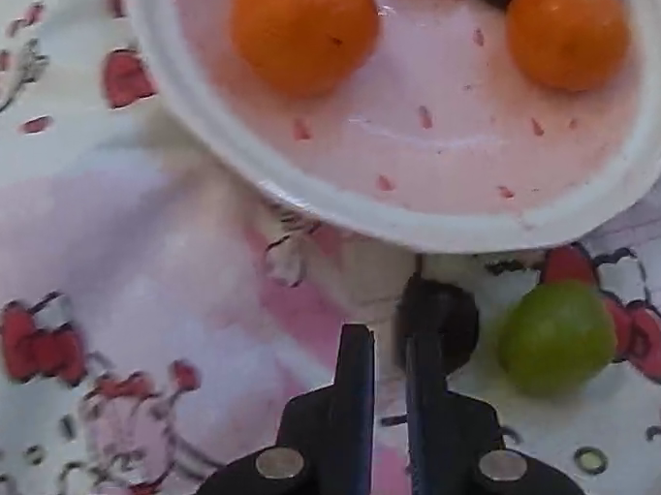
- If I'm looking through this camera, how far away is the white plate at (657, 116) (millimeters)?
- 191 mm.
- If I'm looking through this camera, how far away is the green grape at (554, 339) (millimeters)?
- 148 mm.
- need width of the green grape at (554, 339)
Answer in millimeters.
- 33 mm.
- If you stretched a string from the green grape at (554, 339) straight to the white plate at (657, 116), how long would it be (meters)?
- 0.093 m.
